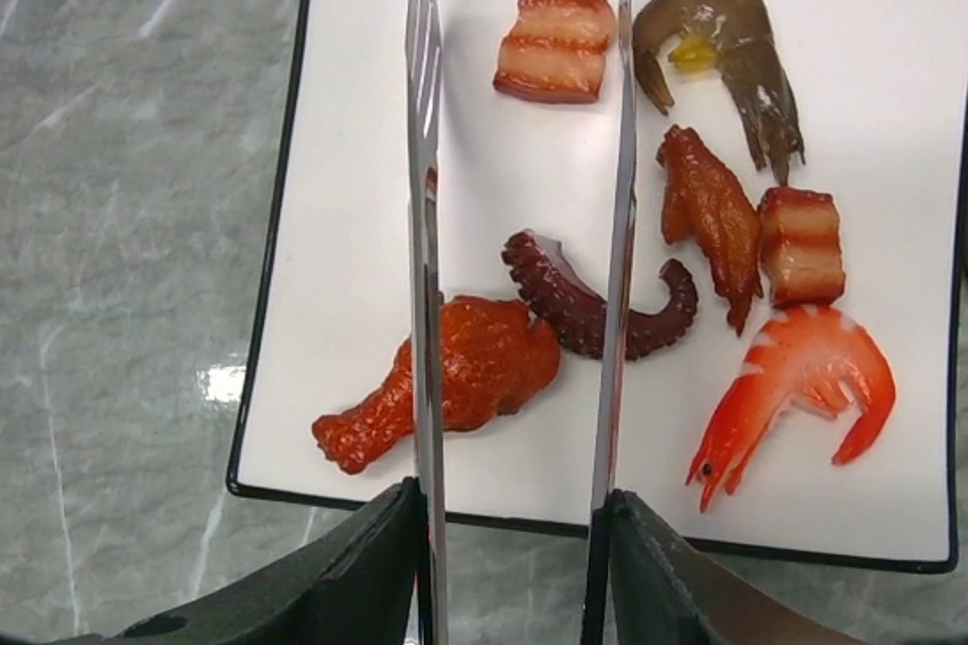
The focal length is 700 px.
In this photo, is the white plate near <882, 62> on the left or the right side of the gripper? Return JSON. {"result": "right"}
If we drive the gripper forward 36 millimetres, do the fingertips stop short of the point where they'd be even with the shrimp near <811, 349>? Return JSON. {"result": true}
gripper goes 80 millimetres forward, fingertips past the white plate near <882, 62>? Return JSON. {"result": false}
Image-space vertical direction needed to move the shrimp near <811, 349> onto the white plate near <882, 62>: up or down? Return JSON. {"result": "up"}
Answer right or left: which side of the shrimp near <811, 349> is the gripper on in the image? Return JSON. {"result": "left"}
